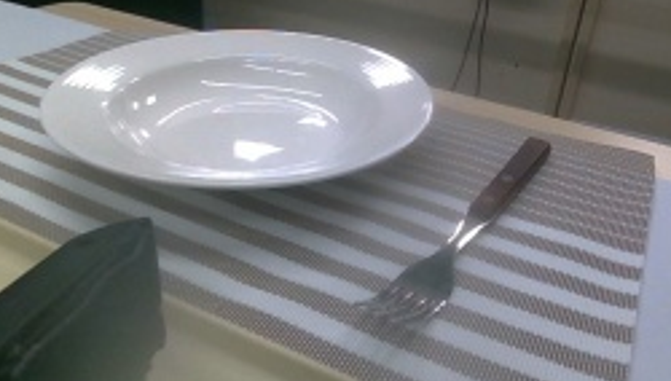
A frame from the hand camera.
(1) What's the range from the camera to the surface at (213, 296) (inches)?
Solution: 9.4 inches
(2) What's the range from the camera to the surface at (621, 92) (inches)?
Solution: 54.5 inches
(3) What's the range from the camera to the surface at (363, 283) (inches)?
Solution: 9.8 inches
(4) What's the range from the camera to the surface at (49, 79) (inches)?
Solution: 16.8 inches
